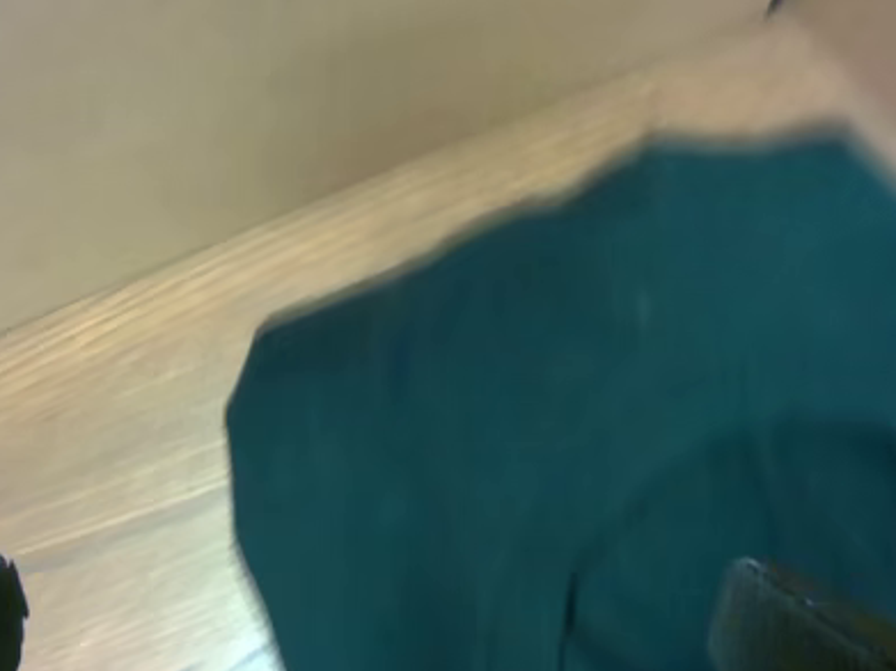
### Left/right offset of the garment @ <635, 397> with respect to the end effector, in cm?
Right 14.5 cm

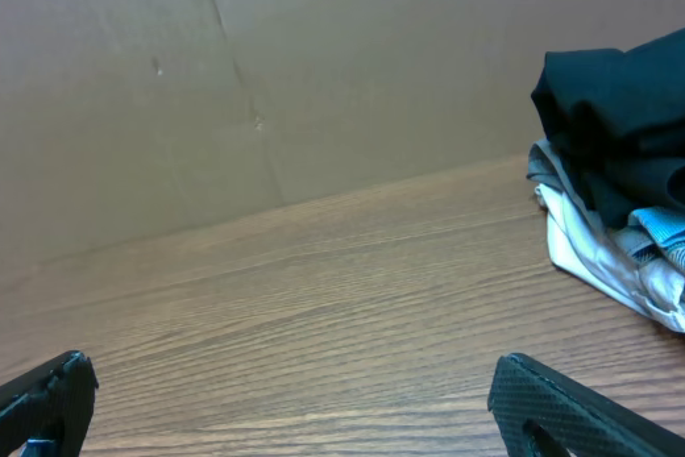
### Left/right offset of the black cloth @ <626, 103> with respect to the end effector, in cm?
Right 19.4 cm

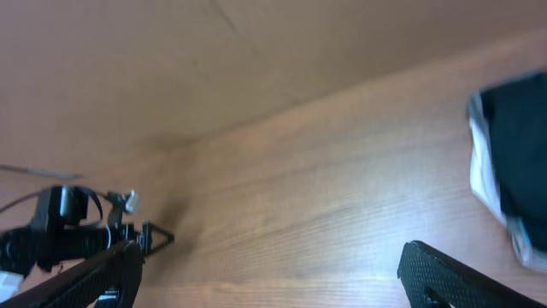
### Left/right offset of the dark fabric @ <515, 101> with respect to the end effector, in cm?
Right 28.7 cm

